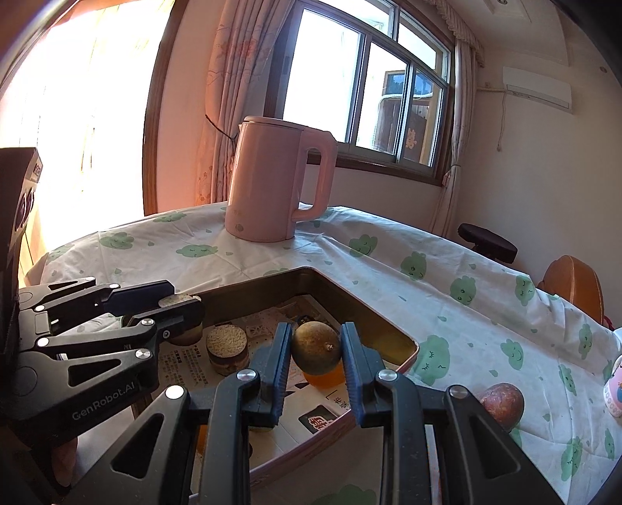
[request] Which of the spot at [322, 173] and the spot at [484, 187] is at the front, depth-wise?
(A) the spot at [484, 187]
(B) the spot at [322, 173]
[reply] B
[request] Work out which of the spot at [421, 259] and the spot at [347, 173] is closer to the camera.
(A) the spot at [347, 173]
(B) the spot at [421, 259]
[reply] B
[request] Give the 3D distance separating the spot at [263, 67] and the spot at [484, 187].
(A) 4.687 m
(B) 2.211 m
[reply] B
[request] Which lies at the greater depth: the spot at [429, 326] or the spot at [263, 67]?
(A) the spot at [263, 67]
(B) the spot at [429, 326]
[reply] A
